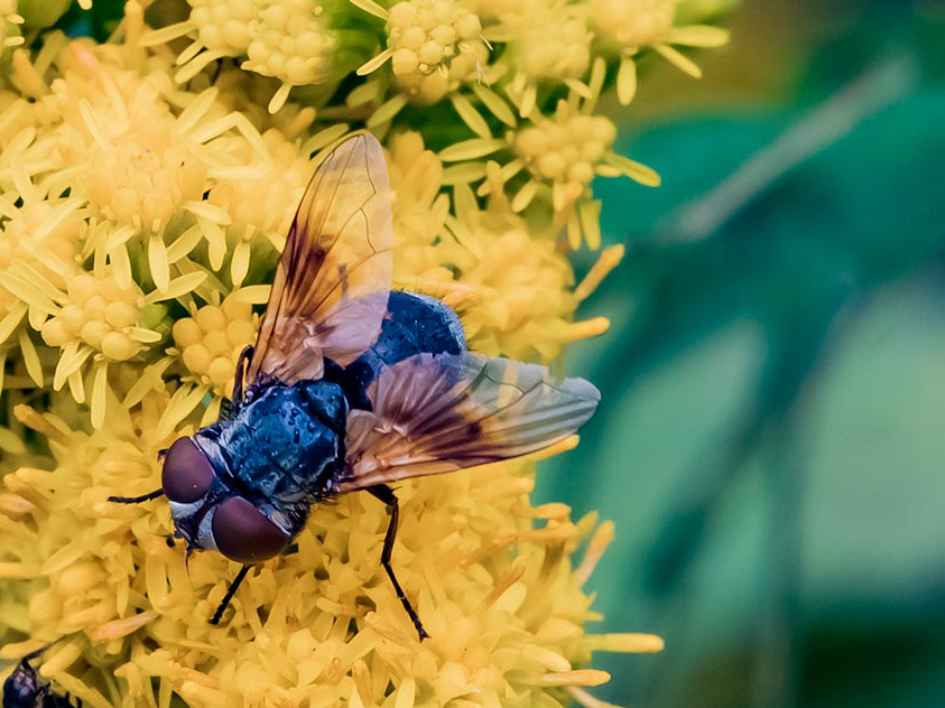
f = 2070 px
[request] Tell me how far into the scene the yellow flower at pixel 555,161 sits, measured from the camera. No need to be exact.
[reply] 0.06 m
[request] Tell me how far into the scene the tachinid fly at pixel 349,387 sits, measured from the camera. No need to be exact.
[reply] 0.06 m
